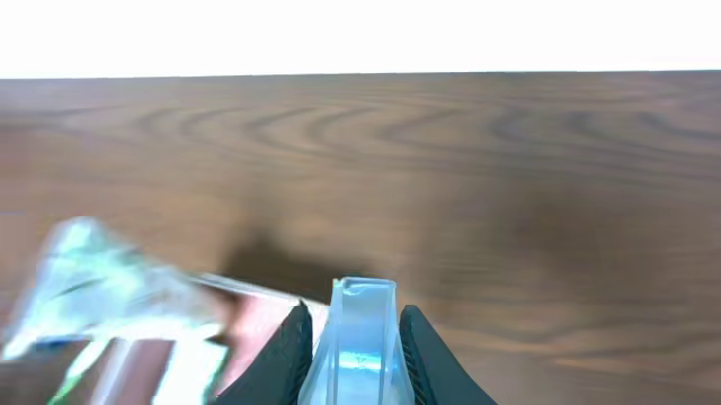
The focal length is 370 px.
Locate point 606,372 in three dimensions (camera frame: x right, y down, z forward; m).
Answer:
(0.222, 0.153, 0.322)

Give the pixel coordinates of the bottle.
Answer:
(361,349)

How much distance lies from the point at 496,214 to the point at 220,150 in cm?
37.5

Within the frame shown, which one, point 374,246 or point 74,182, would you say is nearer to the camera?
point 374,246

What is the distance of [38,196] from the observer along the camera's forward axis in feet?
1.803

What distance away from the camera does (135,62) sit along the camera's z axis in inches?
23.02

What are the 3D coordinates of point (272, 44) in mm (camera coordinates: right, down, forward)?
(-116, -214, 498)

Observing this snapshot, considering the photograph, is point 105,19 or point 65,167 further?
point 65,167

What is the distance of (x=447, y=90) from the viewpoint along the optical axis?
1.583 ft

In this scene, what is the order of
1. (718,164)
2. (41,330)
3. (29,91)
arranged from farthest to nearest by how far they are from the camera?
1. (29,91)
2. (718,164)
3. (41,330)

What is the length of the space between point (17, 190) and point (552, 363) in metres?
0.763

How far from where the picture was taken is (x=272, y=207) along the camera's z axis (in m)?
0.461

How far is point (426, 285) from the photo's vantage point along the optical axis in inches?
15.15

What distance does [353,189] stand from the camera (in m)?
0.449

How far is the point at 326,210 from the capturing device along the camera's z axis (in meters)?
0.444

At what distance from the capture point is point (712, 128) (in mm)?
395

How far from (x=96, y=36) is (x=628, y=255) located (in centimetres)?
74.7

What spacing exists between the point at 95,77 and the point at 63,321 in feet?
1.885
